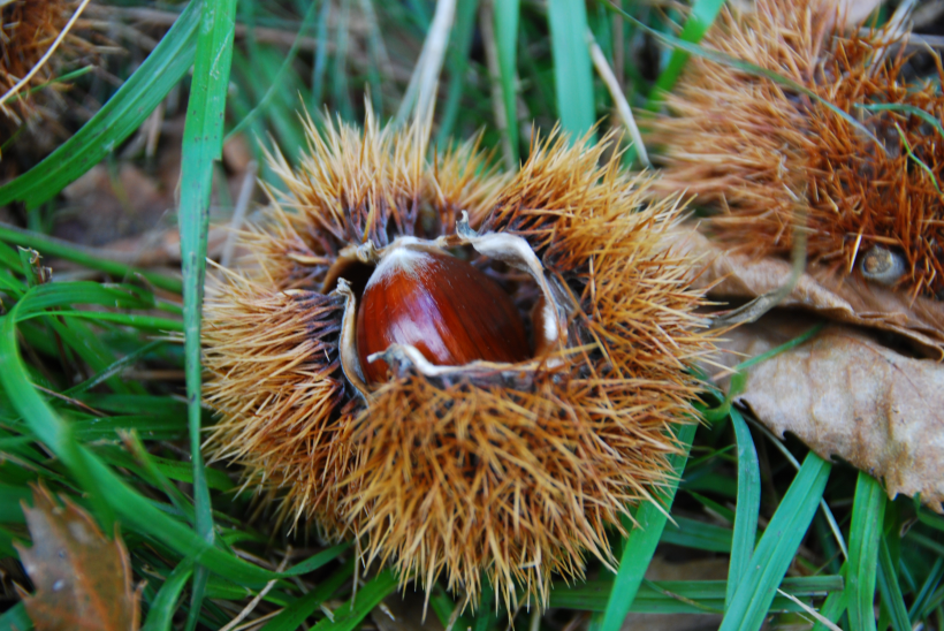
* **foreground pick, point (441, 422) vs point (111, 294):** point (441, 422)
* **depth to the chestnut located at (441, 309) (centimetres):** 9.1
* **point (481, 412) depth (from camera) (centimetres):** 7.7
* **depth at point (485, 177) (centimetres):** 11.2
